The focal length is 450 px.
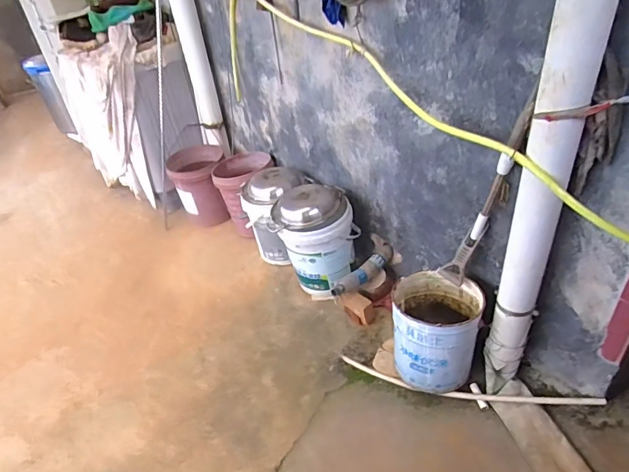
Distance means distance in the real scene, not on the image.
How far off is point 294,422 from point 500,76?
4.104 feet

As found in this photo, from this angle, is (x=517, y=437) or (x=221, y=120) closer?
(x=517, y=437)

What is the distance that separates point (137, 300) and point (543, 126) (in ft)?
6.218

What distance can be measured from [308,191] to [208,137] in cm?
96.7

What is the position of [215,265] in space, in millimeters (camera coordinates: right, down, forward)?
(-493, 154, 2275)

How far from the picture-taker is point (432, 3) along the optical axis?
4.103 feet

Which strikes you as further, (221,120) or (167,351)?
(221,120)

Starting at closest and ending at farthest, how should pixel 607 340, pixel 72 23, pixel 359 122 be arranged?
pixel 607 340 < pixel 359 122 < pixel 72 23

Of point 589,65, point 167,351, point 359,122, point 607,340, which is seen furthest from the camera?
point 167,351

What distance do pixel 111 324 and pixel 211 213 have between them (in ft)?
2.477

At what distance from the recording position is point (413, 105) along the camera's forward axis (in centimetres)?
137.7

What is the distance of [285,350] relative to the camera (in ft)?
5.902

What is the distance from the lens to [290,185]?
2.065 m

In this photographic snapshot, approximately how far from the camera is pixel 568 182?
1097 mm

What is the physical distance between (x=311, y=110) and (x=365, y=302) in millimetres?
822

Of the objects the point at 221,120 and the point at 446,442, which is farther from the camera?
the point at 221,120

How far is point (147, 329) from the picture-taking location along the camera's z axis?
2024 millimetres

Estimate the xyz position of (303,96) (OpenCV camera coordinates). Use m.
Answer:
(-0.043, -0.569, 1.904)

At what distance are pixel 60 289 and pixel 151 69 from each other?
4.035 ft

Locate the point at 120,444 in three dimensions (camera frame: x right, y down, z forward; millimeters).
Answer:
(-698, 755, 1594)

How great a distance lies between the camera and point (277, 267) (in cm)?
218.6

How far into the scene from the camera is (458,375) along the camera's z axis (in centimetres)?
152.7

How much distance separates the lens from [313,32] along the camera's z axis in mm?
1674
